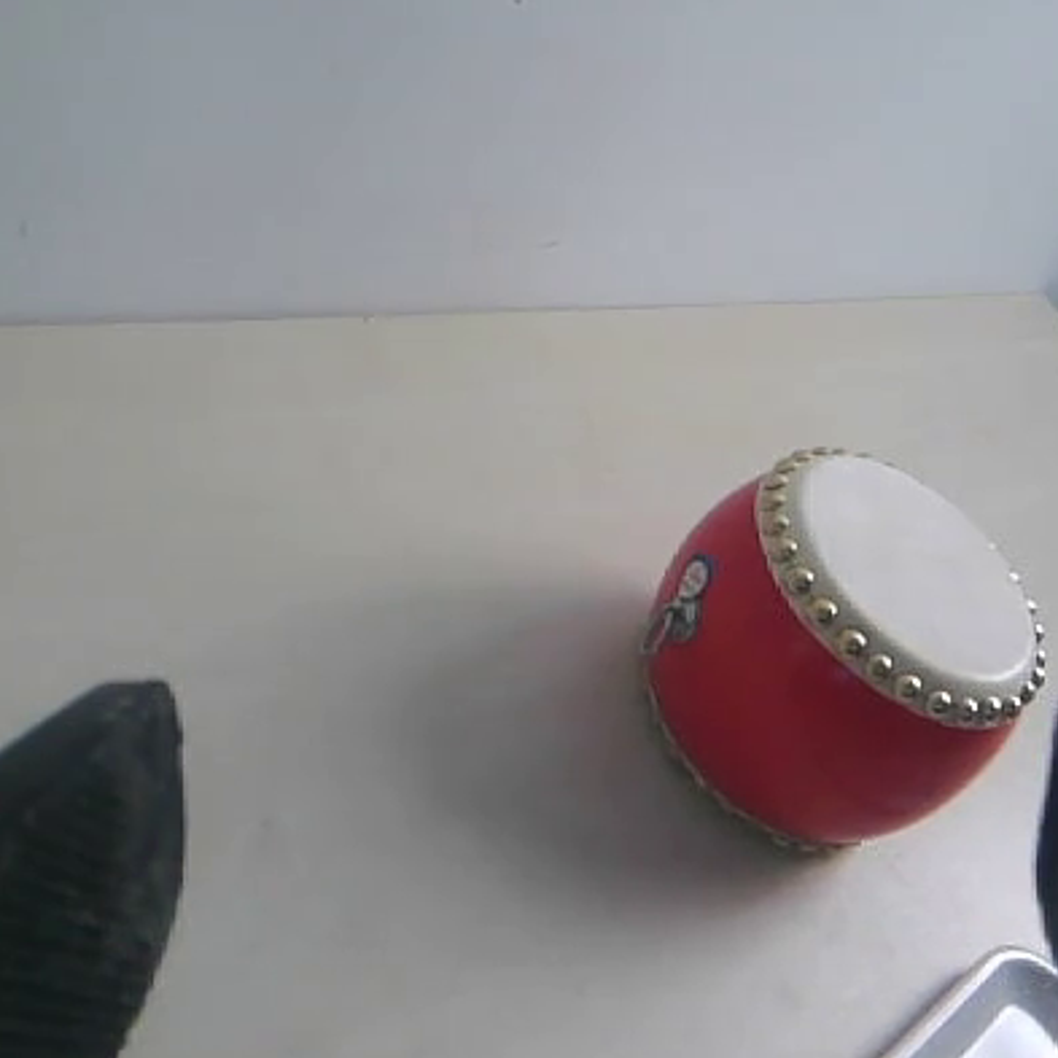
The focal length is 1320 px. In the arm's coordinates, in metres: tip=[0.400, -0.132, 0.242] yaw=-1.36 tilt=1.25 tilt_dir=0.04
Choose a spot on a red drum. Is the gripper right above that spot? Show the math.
Red drum: pixel (854, 652)
Spot straight below the gripper: below the picture
Error right in the picture ≈ 0.180 m
Error up in the picture ≈ 0.210 m
Picture right, in the arm's axes = (cos(yaw), sin(yaw)) = (cos(-1.36), sin(-1.36)) = (0.209, -0.978)
Picture up, in the arm's axes = (-sin(yaw), cos(yaw)) = (0.978, 0.209)
Move = error right * picture right + error up * picture up = 0.180 * (0.209, -0.978) + 0.210 * (0.978, 0.209) = (0.243, -0.132) m
Goal = tip + move = (0.400, -0.132) + (0.243, -0.132) = (0.643, -0.264) m
Distance to move = sqrt(0.243^2 + (-0.132)^2) = 0.277 m
Lined up (within 0.02 m)? 0.277 >= 0.02, so no
